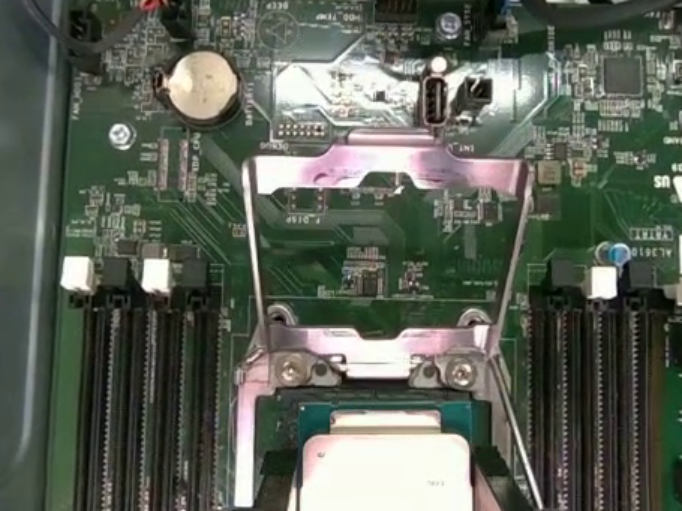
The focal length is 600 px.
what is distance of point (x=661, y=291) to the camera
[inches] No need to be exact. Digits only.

6

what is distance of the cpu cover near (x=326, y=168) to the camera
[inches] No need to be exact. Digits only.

7

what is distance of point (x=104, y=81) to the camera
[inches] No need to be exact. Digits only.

7

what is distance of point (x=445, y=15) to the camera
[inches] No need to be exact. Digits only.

7

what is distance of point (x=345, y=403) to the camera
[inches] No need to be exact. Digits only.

6

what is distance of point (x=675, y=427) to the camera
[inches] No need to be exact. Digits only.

6

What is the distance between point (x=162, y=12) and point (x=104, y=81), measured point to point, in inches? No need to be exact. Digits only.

1

